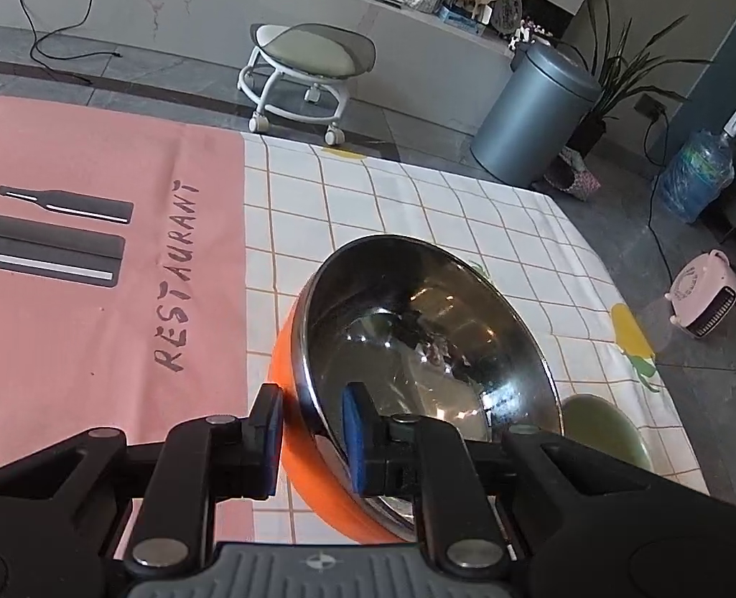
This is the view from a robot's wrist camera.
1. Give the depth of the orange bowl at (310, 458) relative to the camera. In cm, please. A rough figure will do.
14
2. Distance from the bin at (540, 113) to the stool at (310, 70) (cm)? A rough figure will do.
63
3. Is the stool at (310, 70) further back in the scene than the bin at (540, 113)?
no
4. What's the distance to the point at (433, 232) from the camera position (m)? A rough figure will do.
0.45
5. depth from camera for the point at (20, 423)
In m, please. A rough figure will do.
0.21
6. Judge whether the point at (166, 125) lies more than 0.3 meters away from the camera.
yes
